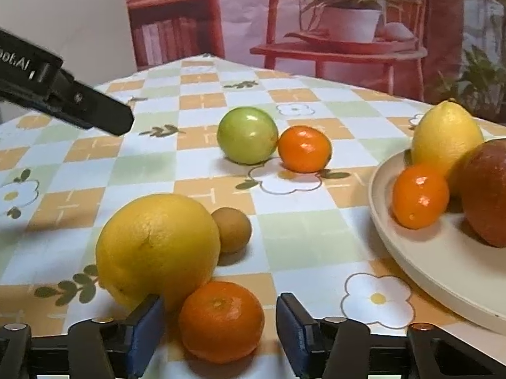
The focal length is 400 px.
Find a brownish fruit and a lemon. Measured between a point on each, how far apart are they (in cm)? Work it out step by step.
Brownish fruit: at (505, 181), depth: about 16.9 cm
Lemon: at (159, 246), depth: about 16.0 cm
Difference across the image: about 17.7 cm
Depth difference = 16.9 - 16.0 = 0.9 cm
Distance = sqrt(difference across the image^2 + depth difference^2) = sqrt(17.7^2 + 0.9^2) = 17.7 cm
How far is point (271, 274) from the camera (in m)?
0.209
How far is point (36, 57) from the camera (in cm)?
14.3
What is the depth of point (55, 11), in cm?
106.7
